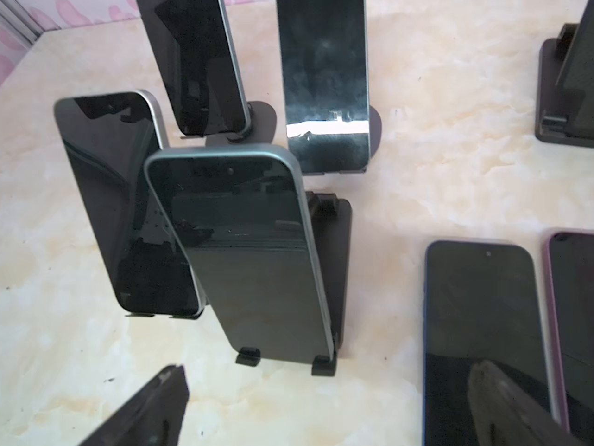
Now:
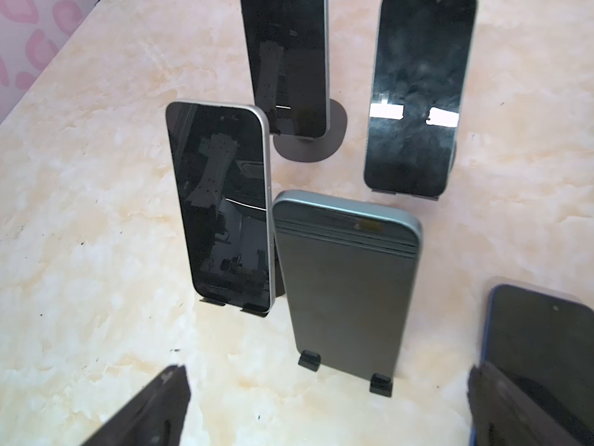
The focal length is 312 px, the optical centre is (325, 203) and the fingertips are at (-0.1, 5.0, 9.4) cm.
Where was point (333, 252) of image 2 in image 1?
[226, 218]
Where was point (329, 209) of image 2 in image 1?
[199, 158]
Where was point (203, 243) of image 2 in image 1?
[120, 252]
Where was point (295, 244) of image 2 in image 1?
[182, 214]
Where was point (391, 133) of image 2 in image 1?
[307, 114]
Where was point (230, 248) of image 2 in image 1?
[152, 255]
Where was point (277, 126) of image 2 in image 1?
[203, 129]
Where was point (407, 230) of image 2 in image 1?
[274, 163]
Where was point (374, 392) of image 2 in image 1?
[316, 375]
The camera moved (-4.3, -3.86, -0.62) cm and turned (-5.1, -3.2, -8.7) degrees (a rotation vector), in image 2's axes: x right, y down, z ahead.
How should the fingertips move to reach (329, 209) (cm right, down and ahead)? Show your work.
Match in image 1: (199, 158)
Lens distortion: small
Without the rotation = (199, 158) rotated by (5.1, 3.2, 8.7) degrees = (227, 113)
Disparity in x = 227 - 329 = -102 px
Pixels from centre = 227 - 325 = -98 px
Depth = (focal length · move right - pixels from centre · move ahead) / disparity = (312 · (-4.3) - (-98) · (-0.62)) / (-102) = (-1341.6 - 60.76) / (-102) = -1402.36 / (-102) = 13.7 cm
Right of the camera = (x - centre x) · depth / focal length = (329 - 325) · 13.7 / 312 = 0.2 cm
Down from the camera = (y - centre y) · depth / focal length = (209 - 203) · 13.7 / 312 = 0.3 cm
From the fingertips = (right, down, depth) - fingertips = (0.2, 0.3, 13.7) - (-0.1, 5.0, 9.4) = (0.3, -4.7, 4.3) cm
Is that point where the fingertips would close? no
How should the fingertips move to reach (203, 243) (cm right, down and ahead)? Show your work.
Match in image 1: (120, 252)
Lens distortion: small
Without the rotation = (120, 252) rotated by (5.1, 3.2, 8.7) degrees = (142, 194)
Disparity in x = 142 - 203 = -61 px
Pixels from centre = 142 - 325 = -183 px
Depth = (focal length · move right - pixels from centre · move ahead) / disparity = (312 · (-4.3) - (-183) · (-0.62)) / (-61) = (-1341.6 - 113.46) / (-61) = -1455.06 / (-61) = 23.9 cm
Right of the camera ≈ -9.3 cm
Down from the camera ≈ 2.8 cm
From the fingertips = (right, down, depth) - fingertips = (-9.3, 2.8, 23.9) - (-0.1, 5.0, 9.4) = (-9.2, -2.2, 14.5) cm
Is that point where the fingertips would close? no
